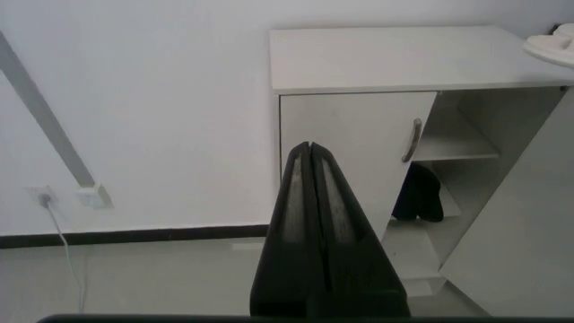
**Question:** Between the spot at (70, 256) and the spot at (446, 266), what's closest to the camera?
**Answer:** The spot at (446, 266).

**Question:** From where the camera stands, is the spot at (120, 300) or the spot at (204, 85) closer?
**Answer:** The spot at (204, 85).

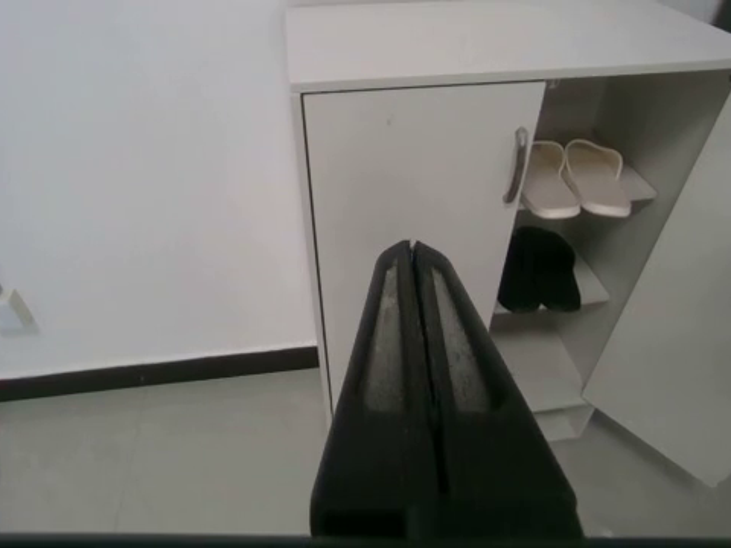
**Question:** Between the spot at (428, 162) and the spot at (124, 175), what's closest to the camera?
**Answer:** The spot at (428, 162).

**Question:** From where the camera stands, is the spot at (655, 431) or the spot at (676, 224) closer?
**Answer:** The spot at (676, 224).

